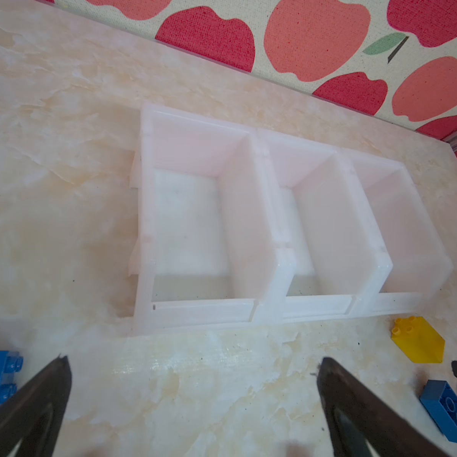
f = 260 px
- How far does the camera sit from the blue brick at pixel 451,416? I need it in mm.
- about 290 mm
- What's the remaining forward stroke to the yellow brick at pixel 416,337? I need it in mm.
- about 156 mm
- From the wrist camera's point of view, how high or low is the blue brick at pixel 451,416 relative to the gripper's aim? I need it in mm.
- down 225 mm
- From the wrist camera, does the blue brick at pixel 451,416 show up left or right of the gripper?
- right
- is the gripper right of the yellow brick at pixel 416,337
Write 1 for yes and 0 for no.
- 0
